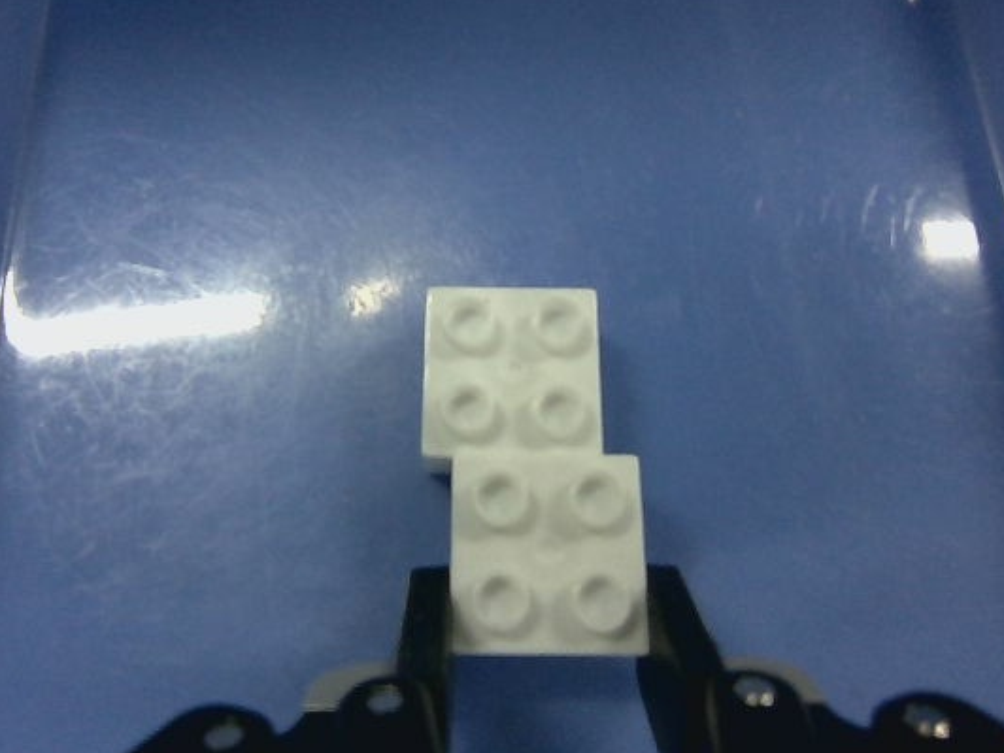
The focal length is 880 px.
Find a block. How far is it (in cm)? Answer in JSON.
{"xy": [548, 578], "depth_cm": 14.2}
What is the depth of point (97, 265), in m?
0.18
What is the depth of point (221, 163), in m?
0.19
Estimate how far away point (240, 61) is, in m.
0.20
